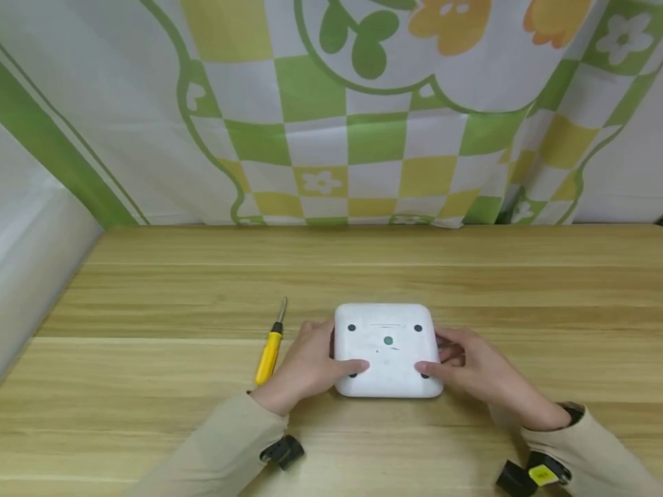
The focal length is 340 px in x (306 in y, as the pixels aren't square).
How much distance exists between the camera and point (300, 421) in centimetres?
38.9

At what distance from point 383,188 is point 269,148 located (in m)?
0.17

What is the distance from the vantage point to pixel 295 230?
2.003 feet

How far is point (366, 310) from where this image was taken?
452 millimetres

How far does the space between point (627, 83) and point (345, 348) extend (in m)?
0.48

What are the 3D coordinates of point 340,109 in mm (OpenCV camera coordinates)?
(10, -176, 386)

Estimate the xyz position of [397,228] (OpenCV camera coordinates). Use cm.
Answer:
(11.9, -4.0, 60.9)

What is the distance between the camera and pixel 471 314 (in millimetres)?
477

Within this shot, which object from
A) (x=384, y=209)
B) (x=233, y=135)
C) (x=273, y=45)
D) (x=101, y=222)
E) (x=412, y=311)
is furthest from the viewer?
(x=101, y=222)

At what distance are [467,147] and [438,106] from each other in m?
0.08

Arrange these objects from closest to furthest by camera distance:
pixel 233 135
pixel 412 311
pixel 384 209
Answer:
pixel 233 135, pixel 412 311, pixel 384 209

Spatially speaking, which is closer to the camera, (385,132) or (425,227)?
(385,132)

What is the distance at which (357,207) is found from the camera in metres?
0.53

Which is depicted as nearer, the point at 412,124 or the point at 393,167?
the point at 412,124

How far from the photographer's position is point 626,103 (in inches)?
16.26

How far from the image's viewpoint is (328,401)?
1.312 feet

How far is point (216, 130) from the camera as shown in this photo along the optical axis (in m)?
0.41

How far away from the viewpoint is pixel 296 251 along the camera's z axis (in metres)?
0.57

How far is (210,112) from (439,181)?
31.1cm

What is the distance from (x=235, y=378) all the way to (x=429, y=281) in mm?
311

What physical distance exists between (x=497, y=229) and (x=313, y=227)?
329 millimetres

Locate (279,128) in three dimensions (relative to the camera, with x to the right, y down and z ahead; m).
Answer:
(-0.059, -0.154, 0.388)
